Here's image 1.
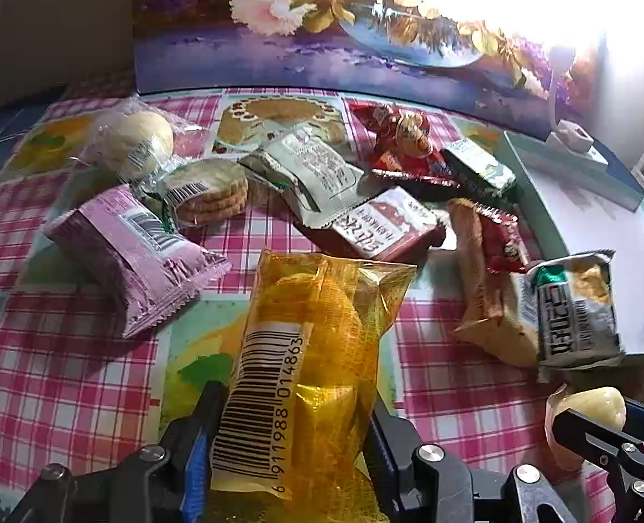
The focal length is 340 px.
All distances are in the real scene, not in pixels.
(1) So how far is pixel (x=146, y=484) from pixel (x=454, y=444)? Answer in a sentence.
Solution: The 3D distance between pixel (x=146, y=484) and pixel (x=454, y=444) comes to 142 mm.
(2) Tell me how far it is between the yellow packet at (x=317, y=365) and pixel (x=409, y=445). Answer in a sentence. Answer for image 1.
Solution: From the yellow packet at (x=317, y=365) to pixel (x=409, y=445) it is 36 mm.
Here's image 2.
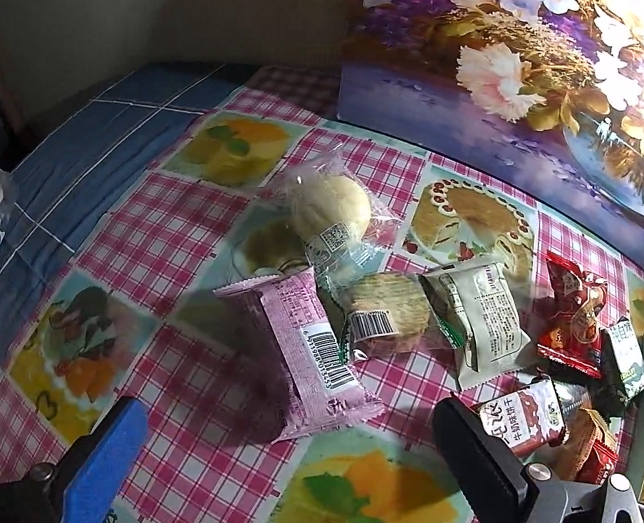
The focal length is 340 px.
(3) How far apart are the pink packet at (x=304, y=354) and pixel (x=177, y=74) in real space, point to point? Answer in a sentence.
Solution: Taking depth into account, the pink packet at (x=304, y=354) and pixel (x=177, y=74) are 506 mm apart.
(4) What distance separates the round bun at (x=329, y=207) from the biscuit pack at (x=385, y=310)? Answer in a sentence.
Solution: The actual distance between the round bun at (x=329, y=207) and the biscuit pack at (x=385, y=310) is close to 80 mm.
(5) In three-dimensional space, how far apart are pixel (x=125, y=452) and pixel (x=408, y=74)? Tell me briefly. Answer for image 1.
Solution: Straight-line distance, pixel (x=125, y=452) to pixel (x=408, y=74): 420 mm.
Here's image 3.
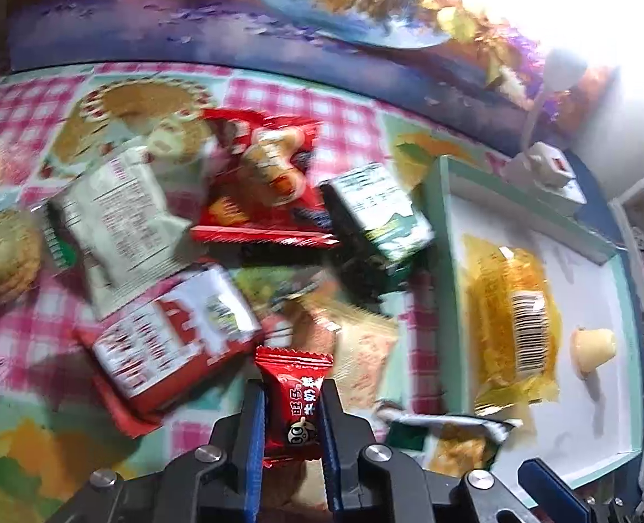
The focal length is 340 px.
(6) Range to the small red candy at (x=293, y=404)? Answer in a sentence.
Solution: The z-distance from the camera to the small red candy at (x=293, y=404) is 104 mm.
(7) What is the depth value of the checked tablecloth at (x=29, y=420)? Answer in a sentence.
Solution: Along the camera's viewing axis, the checked tablecloth at (x=29, y=420) is 104 mm out.
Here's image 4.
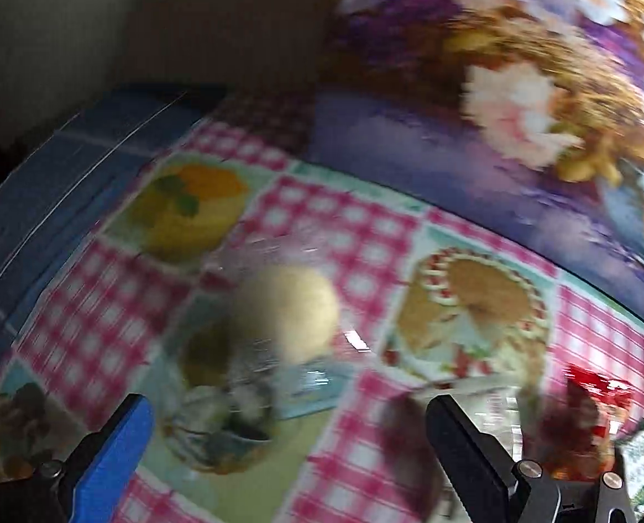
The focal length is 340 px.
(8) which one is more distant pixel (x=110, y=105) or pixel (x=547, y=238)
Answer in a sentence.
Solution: Checking pixel (x=110, y=105) against pixel (x=547, y=238), the farther from the camera turns out to be pixel (x=110, y=105).
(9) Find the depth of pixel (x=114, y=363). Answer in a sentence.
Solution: The image puts pixel (x=114, y=363) at a depth of 188 mm.
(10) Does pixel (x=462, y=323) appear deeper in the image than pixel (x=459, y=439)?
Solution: yes
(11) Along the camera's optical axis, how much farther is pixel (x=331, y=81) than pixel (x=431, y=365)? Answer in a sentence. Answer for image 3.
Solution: From the viewpoint, pixel (x=331, y=81) is farther than pixel (x=431, y=365) by approximately 81 mm.
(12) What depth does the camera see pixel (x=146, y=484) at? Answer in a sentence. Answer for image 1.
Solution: Looking through the camera, pixel (x=146, y=484) is about 56 mm away.
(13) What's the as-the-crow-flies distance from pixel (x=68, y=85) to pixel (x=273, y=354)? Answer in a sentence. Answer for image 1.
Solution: As the crow flies, pixel (x=68, y=85) to pixel (x=273, y=354) is 547 mm.
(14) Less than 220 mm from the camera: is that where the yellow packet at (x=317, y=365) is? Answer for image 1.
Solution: yes
